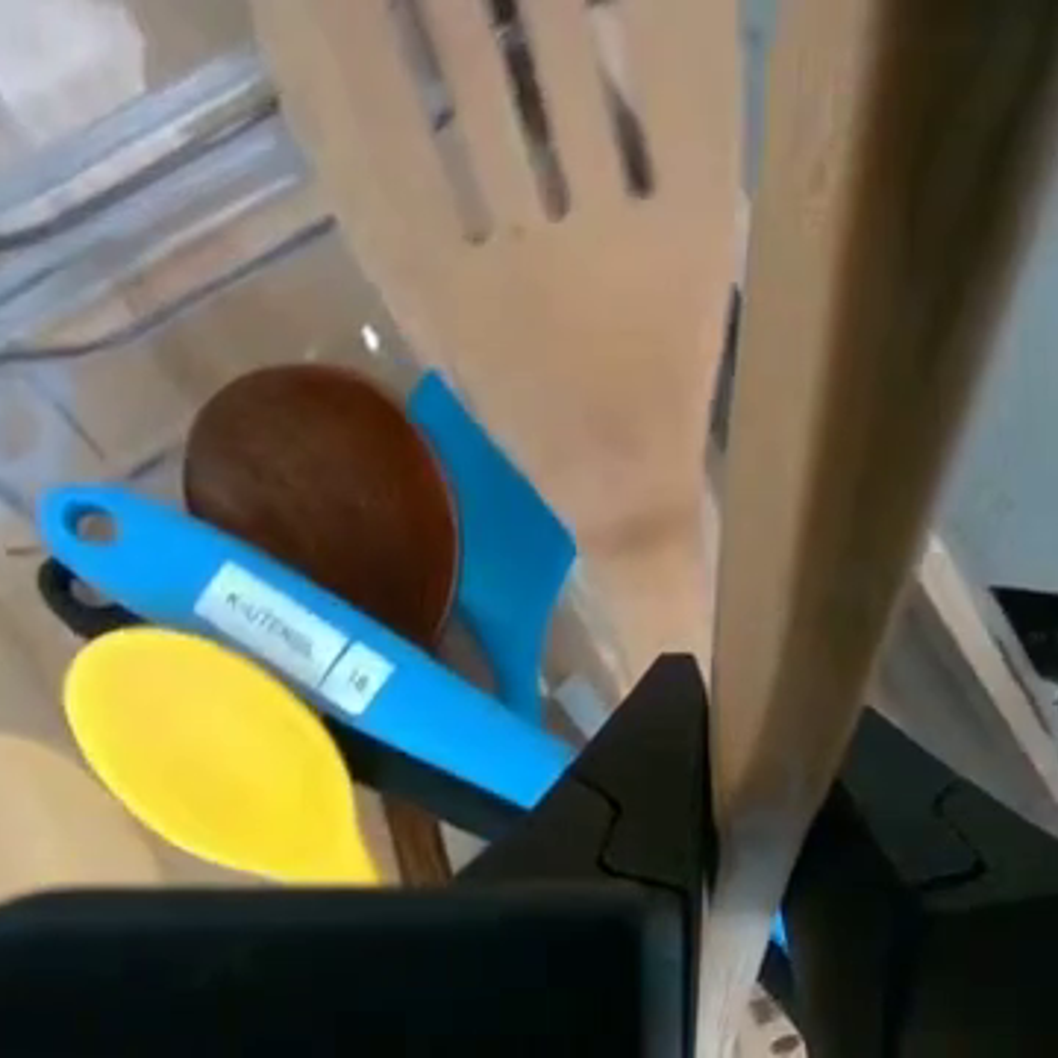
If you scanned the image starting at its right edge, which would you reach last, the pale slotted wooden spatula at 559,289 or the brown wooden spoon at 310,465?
The brown wooden spoon.

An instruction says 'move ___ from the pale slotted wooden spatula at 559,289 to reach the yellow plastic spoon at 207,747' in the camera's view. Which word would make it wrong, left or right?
Right.

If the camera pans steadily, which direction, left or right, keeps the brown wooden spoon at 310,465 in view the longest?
Left.

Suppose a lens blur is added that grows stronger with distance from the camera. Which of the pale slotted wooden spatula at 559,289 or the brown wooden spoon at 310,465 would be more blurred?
The brown wooden spoon.

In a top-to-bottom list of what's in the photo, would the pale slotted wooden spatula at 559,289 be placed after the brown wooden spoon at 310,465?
No.

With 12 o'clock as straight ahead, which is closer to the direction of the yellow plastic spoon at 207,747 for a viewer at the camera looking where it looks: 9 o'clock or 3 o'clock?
9 o'clock.

